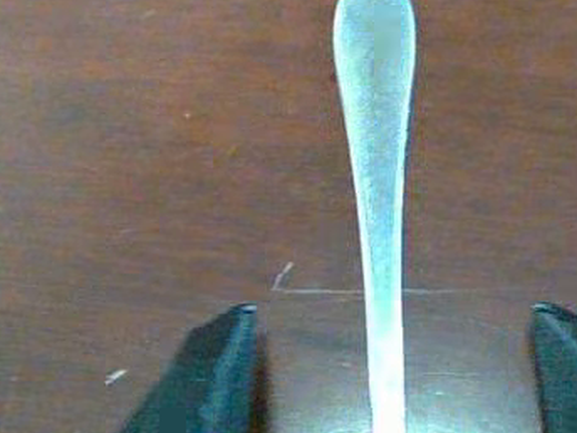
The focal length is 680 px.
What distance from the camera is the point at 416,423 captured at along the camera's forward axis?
10.6 cm

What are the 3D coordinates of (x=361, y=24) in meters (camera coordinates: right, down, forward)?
(0.015, -0.038, 0.135)

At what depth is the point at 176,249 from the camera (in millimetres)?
126

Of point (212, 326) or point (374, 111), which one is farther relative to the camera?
point (374, 111)

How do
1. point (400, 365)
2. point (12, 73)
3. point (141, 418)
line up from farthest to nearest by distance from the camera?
point (12, 73) > point (400, 365) > point (141, 418)

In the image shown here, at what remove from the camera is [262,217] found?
12.6 cm

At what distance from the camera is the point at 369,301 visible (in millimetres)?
112

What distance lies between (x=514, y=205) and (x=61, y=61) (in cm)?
10.5

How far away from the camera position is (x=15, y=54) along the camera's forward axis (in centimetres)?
16.1

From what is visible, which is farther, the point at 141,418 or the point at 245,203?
the point at 245,203

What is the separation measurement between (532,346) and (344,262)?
3.4 centimetres

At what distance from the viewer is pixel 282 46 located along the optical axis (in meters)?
0.14

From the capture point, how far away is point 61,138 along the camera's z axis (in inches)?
5.69

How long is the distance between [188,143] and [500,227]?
63 mm

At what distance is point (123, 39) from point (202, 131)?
3.5cm

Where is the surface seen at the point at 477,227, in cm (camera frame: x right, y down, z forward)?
(3.4, 0.2, 11.9)

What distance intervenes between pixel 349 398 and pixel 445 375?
1.6cm

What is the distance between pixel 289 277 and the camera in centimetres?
11.9

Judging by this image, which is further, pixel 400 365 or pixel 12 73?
pixel 12 73

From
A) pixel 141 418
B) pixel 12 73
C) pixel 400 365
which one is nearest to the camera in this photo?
pixel 141 418

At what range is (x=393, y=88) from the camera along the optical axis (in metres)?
0.12

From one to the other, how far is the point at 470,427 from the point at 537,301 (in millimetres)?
24

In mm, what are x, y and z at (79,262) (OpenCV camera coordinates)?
(-39, 9, 128)
